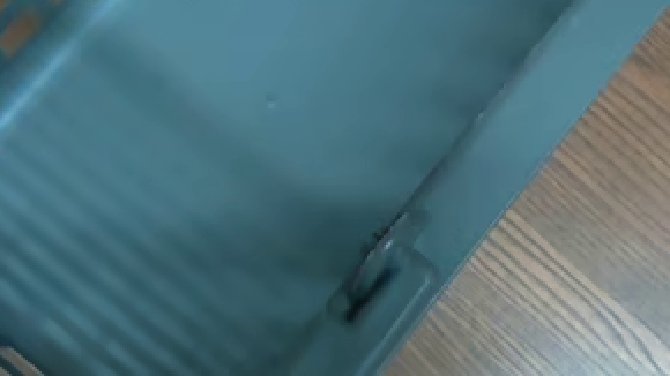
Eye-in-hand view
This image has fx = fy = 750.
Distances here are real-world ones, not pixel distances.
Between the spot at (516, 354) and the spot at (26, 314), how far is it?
Just about 26.1 centimetres.
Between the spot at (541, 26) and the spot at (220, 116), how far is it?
Just about 18.4 centimetres.
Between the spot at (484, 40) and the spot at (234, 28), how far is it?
Just about 13.8 centimetres.
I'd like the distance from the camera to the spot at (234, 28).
Approximately 44.2 centimetres.
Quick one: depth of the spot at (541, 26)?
It's roughly 41.9 centimetres from the lens.
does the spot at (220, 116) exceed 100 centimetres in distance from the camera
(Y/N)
N
